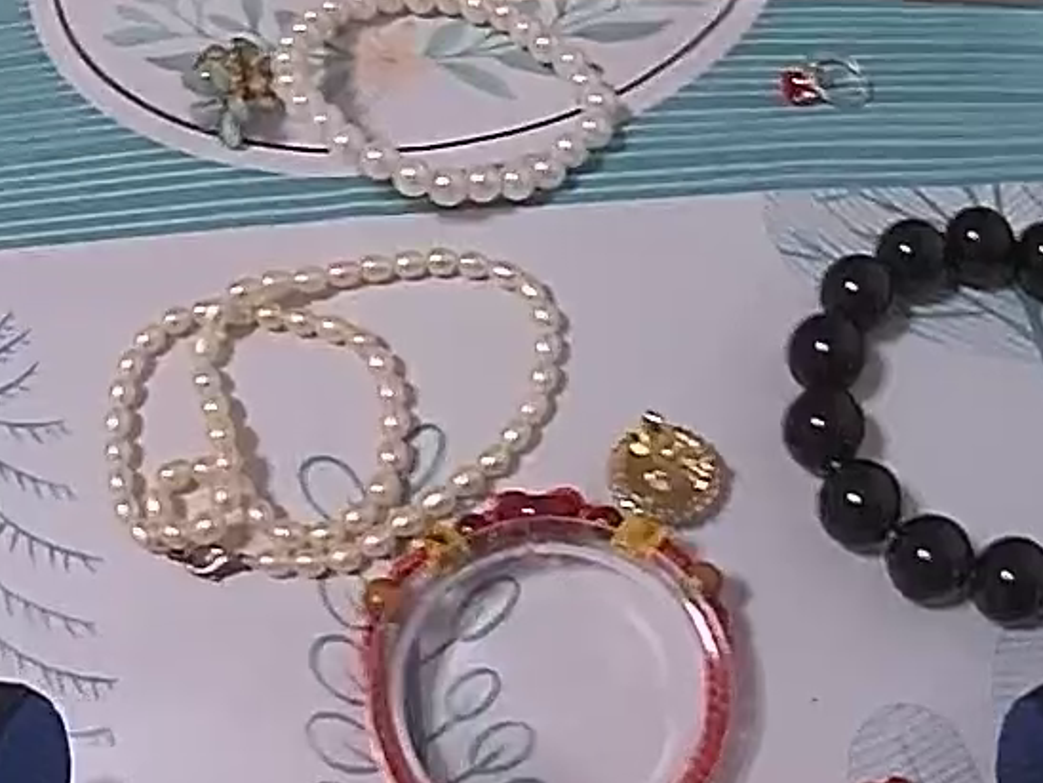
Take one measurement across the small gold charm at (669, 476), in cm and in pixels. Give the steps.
Actual span ≈ 2.2 cm
Edges: (611, 449), (721, 501)
Span in pixels = √((721 − 611)² + (501 − 449)²) = 122 px
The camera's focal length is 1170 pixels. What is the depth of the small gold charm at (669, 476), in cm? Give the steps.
Distance from the camera = focal length × actual span / span in pixels = 1170 × 2.2 / 122 = 21.1 cm
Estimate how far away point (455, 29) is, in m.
0.272
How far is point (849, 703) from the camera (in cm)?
18.6
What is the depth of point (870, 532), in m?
0.193
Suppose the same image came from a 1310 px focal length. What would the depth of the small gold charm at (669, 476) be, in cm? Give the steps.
Distance from the camera = focal length × actual span / span in pixels = 1310 × 2.2 / 122 = 23.6 cm
